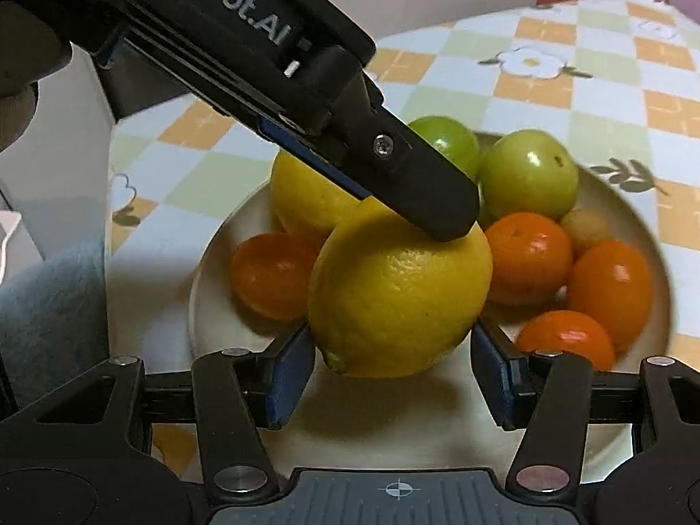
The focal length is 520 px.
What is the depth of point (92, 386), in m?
0.074
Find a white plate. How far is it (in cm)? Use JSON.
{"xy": [429, 420], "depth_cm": 17.4}
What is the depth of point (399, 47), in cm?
41.8
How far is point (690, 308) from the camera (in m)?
0.204
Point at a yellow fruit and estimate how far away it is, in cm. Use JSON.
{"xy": [307, 203], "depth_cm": 20.8}
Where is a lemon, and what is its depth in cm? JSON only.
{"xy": [395, 299], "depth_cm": 13.6}
